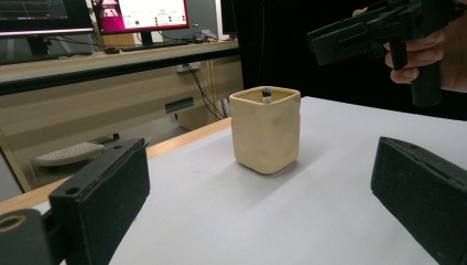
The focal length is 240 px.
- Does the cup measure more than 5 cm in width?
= yes
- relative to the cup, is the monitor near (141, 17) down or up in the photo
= up
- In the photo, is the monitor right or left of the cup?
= left
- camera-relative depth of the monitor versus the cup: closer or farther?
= farther
